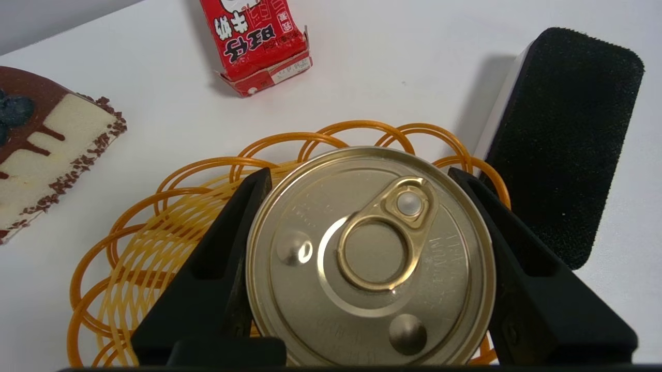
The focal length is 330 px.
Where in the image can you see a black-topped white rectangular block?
(561, 139)

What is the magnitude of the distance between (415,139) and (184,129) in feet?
0.48

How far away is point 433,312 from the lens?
8.0cm

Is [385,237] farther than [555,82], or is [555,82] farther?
[555,82]

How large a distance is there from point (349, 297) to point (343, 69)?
175 millimetres

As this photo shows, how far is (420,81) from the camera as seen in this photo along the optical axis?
0.22 meters

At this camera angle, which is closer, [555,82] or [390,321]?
[390,321]

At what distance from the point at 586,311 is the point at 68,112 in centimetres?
23.0

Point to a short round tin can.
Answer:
(369,253)

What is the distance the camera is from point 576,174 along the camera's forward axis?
0.16 meters

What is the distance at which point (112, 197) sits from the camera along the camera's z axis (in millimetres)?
203

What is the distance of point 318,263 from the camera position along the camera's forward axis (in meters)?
0.08

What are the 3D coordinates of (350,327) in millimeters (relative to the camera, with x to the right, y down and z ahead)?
(5, 33, 79)

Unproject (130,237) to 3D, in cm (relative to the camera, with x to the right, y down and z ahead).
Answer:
(-11.5, 2.9, 19.1)

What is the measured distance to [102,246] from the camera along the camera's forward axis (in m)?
0.14

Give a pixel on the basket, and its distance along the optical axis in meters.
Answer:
(155, 227), 0.154 meters

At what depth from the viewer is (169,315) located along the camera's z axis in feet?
0.22

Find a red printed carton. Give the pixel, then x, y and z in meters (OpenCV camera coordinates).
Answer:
(256,44), at (-0.043, -0.084, 0.193)

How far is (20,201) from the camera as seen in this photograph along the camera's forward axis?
0.18 m

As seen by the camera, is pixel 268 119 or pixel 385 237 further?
pixel 268 119

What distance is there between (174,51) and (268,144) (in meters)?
0.12
